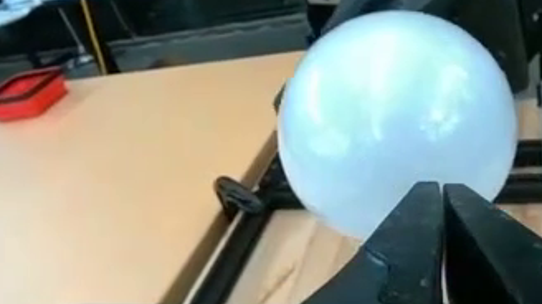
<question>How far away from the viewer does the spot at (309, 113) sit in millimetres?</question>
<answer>137</answer>
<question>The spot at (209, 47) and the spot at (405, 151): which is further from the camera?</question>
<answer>spot at (209, 47)</answer>
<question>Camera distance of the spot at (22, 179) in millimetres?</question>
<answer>845</answer>
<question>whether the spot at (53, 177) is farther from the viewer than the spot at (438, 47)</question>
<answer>yes</answer>
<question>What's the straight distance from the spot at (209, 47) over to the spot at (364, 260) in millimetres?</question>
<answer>3242</answer>
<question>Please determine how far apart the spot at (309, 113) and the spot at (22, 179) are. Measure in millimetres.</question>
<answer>793</answer>
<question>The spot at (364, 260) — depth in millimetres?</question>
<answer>71</answer>
